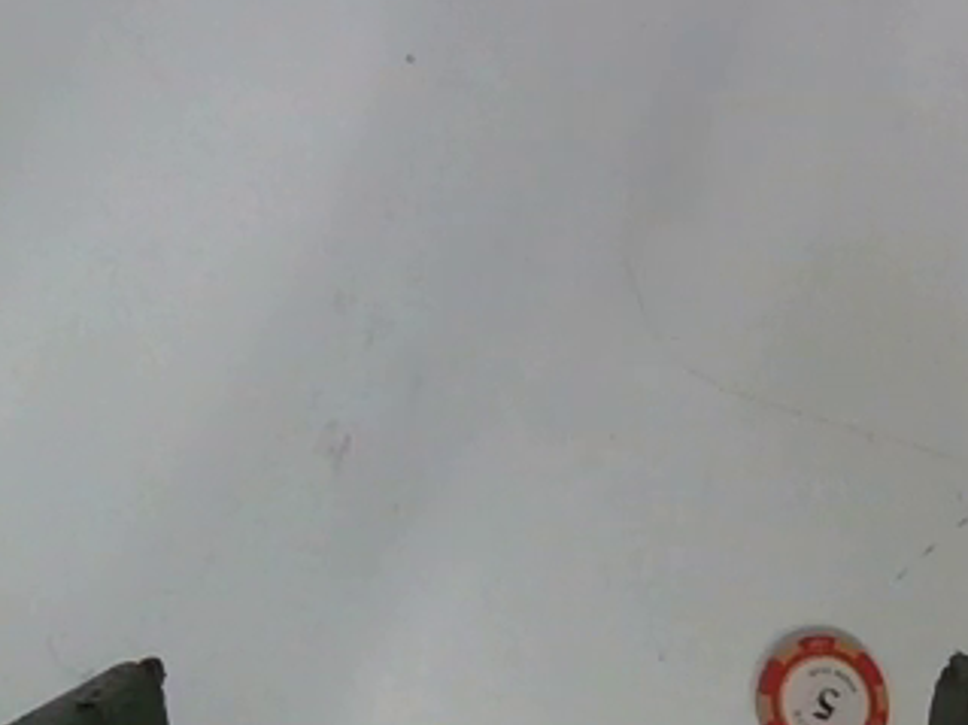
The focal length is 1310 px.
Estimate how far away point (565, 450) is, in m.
0.389
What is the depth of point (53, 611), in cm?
35.8
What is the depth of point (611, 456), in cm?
39.0
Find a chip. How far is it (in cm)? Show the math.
Pixel: (820, 702)
Edge pixels: (754, 700), (887, 700)
Size in pixels = 887 - 754 = 133 px
Real size ≈ 4.0 cm
Depth = focal length * real size / size in pixels = 1310 * 4.0 / 133 = 39.4 cm
